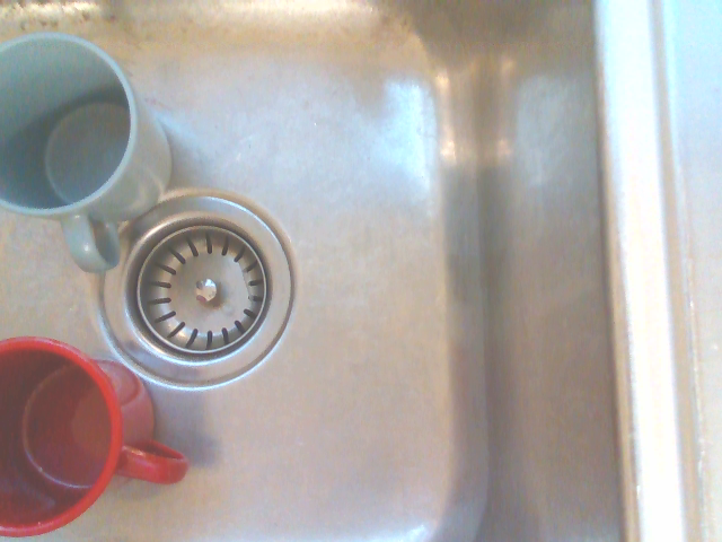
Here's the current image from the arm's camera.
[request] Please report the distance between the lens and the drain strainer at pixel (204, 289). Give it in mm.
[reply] 415mm
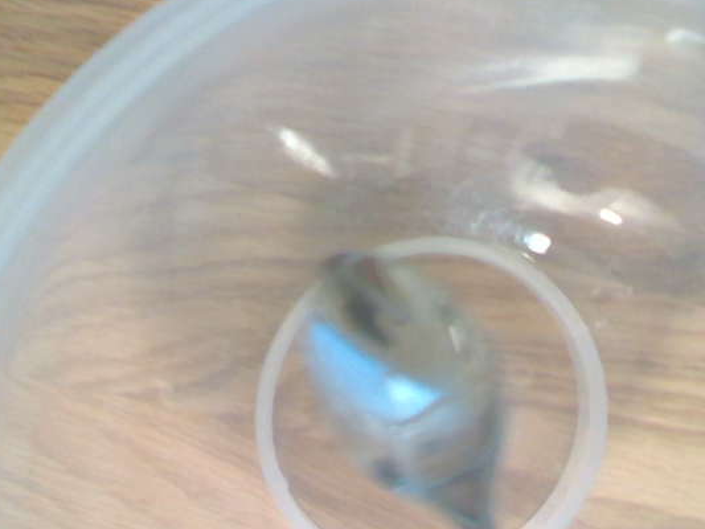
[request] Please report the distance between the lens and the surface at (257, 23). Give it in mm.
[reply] 169mm
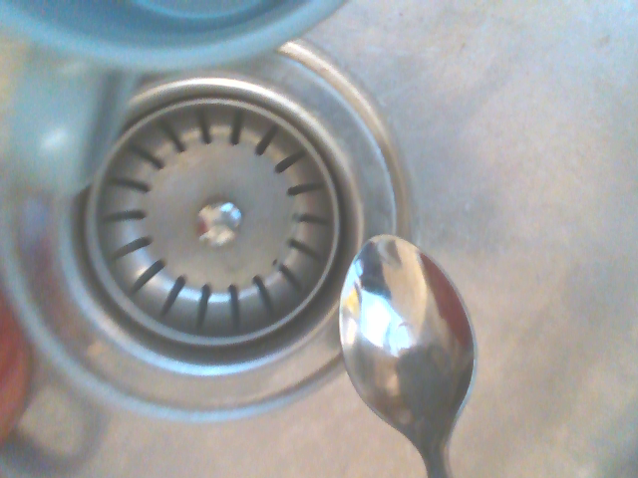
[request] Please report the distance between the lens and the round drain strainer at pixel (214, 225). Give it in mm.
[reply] 198mm
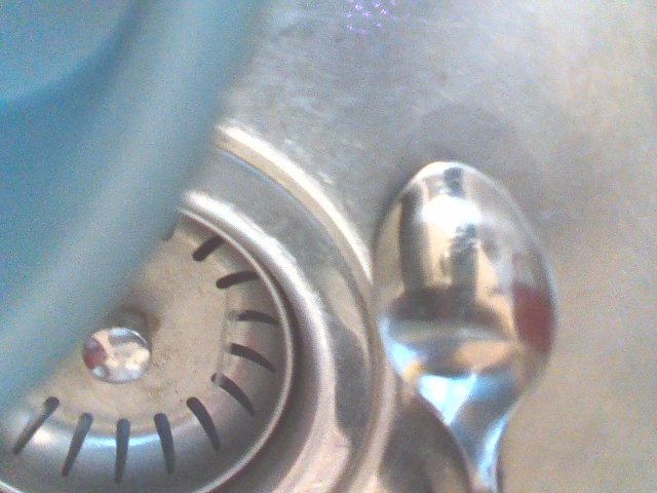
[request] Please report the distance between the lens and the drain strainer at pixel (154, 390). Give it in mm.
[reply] 153mm
